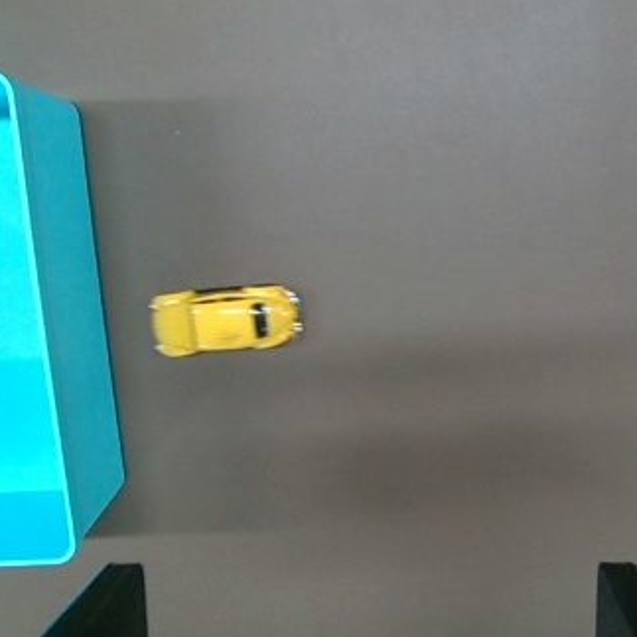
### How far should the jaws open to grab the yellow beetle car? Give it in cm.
4.4

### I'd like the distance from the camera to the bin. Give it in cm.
53.2

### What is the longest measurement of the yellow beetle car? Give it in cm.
10.8

